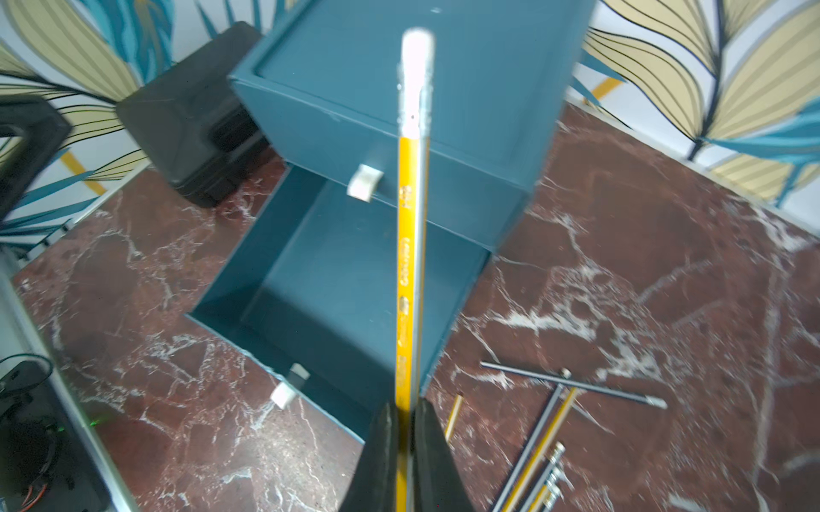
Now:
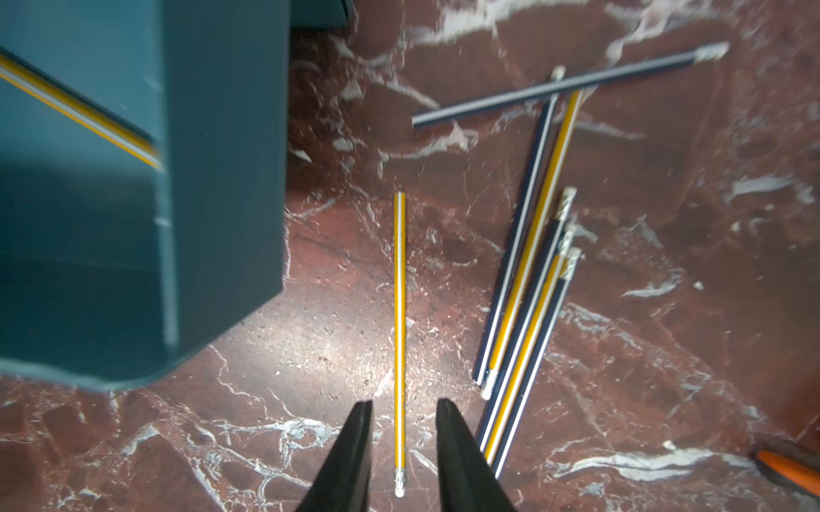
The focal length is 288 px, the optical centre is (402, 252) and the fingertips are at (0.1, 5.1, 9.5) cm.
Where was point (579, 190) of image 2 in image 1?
[566, 447]
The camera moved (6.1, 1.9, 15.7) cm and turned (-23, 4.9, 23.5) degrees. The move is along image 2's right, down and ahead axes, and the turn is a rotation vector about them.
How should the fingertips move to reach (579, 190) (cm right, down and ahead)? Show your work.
Same point in image 1: (566, 447)
Lens distortion: small, but non-square pixels can throw off triangulation
Estimated depth ≈ 18.2 cm
Right of the camera ≈ 11.2 cm
Down from the camera ≈ -3.6 cm
Offset = (right, down, depth) - fingertips = (11.2, -3.6, 18.2) - (0.1, 5.1, 9.5) = (11.1, -8.7, 8.7) cm
Between the fingers? no
